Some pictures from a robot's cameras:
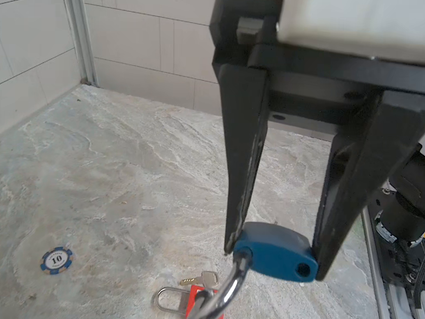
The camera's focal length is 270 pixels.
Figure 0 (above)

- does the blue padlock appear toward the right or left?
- right
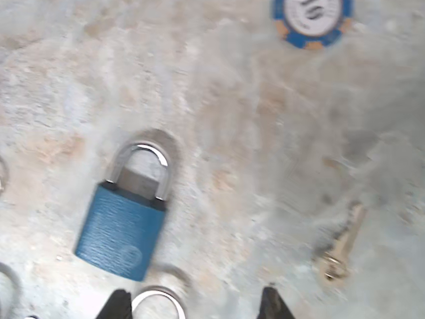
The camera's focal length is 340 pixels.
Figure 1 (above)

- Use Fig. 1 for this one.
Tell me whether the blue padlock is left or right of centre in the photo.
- left
